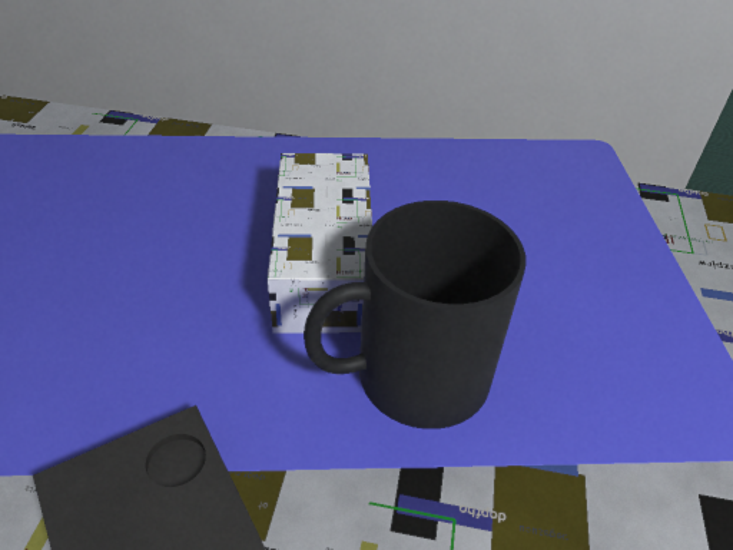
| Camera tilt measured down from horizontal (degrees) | 44 |
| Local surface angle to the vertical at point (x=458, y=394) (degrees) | 0 |
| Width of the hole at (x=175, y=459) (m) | 0.03 |
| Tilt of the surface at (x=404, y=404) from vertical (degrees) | 0 |
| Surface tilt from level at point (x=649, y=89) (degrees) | 90 |
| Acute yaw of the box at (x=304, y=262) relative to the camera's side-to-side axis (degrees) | 88 |
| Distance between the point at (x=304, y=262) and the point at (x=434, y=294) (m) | 0.09 |
